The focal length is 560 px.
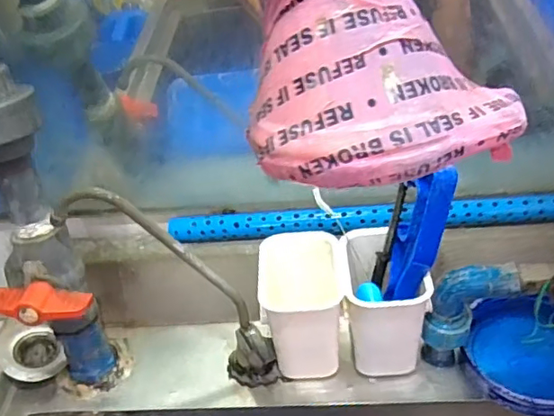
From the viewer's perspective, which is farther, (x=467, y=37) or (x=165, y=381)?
(x=467, y=37)

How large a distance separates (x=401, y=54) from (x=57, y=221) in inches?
15.49

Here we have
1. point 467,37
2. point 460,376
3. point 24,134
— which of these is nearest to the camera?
point 24,134

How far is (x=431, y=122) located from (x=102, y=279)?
52.0 centimetres

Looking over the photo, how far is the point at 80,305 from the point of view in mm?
465

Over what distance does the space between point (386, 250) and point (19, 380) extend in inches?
14.65

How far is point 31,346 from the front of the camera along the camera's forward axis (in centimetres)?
56.5

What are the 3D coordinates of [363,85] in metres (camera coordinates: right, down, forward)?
(0.019, -0.027, 0.123)

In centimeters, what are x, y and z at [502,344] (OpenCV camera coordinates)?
(21.3, 12.9, 52.7)

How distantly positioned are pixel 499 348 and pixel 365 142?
0.471 meters

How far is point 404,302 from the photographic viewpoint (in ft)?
1.463

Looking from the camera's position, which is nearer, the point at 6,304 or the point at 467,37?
the point at 6,304

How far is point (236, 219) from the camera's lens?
572 millimetres

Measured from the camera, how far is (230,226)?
1.874 ft

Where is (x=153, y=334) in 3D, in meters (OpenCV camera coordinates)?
(-0.130, 0.133, 0.585)

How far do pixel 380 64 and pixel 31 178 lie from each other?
0.400m

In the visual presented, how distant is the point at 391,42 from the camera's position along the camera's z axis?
0.409 feet

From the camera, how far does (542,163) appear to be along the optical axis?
2.012 ft

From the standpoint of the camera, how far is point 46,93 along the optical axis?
1.698 feet

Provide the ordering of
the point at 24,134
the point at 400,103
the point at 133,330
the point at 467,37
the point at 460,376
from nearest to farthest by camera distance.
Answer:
the point at 400,103
the point at 24,134
the point at 460,376
the point at 133,330
the point at 467,37

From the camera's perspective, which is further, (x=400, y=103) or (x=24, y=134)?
(x=24, y=134)

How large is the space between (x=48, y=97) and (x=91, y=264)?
17.2 cm

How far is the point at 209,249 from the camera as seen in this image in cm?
57.8
